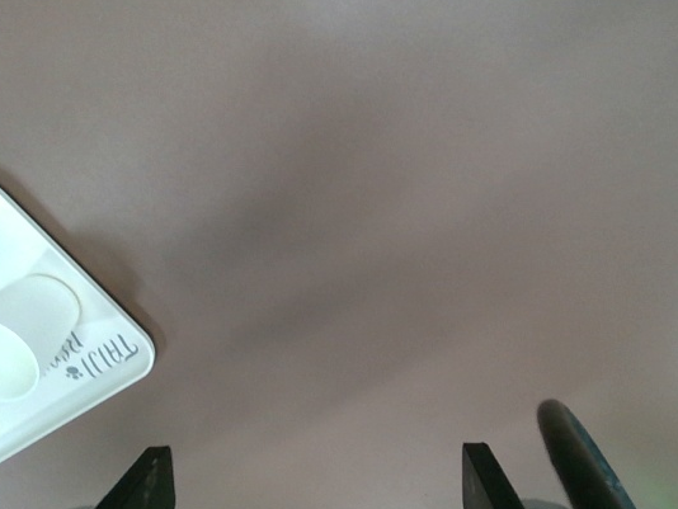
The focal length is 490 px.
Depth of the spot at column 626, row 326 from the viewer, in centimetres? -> 41.3 cm
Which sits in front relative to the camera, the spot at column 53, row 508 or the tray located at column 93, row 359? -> the tray located at column 93, row 359
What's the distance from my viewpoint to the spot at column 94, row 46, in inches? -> 13.4 in
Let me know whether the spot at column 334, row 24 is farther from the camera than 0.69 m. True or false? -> false
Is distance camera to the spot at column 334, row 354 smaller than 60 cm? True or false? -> true
